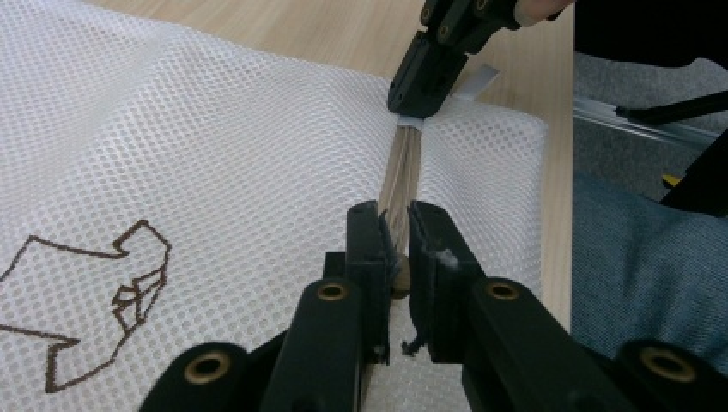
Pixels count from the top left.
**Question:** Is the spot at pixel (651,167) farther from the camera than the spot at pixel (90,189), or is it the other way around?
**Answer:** spot at pixel (651,167)

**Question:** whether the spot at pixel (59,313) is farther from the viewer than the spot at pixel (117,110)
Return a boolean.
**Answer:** False

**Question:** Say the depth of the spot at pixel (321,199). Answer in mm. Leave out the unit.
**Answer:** 171

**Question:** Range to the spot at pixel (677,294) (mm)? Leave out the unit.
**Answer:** 219

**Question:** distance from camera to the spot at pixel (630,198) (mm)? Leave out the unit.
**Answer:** 264

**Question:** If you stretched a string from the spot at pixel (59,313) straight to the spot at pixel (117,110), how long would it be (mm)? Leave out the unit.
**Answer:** 97

